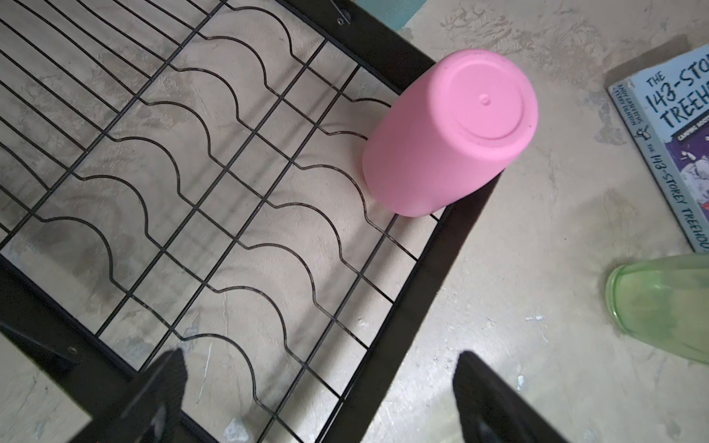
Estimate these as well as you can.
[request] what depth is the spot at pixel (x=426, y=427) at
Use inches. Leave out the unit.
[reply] 10.4
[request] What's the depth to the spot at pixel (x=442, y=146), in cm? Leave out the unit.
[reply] 16.8
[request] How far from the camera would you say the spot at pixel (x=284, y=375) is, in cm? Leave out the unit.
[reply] 23.8
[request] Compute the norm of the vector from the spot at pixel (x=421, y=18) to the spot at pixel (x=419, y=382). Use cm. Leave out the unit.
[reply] 30.7
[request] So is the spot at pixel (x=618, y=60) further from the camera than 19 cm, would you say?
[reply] yes
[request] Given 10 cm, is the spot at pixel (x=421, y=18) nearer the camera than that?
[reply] no
